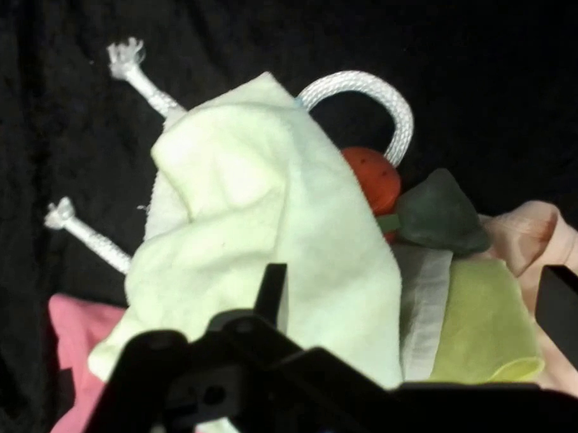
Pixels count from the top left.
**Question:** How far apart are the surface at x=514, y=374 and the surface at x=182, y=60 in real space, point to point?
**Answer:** 0.304 m

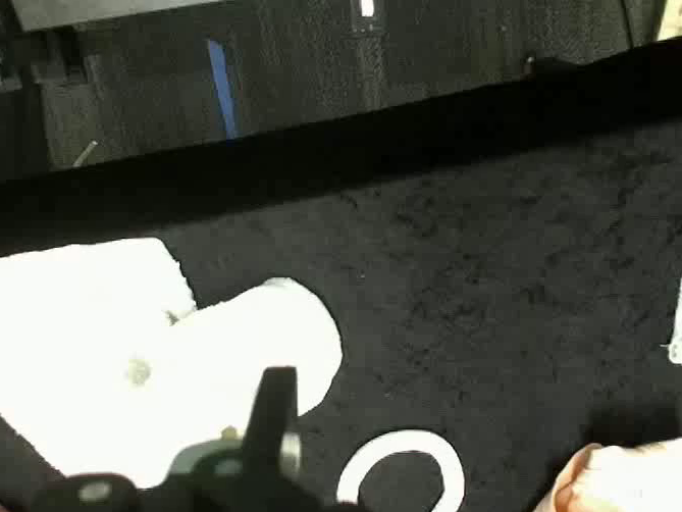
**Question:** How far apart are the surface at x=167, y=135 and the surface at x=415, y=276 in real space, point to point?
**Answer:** 1.030 m

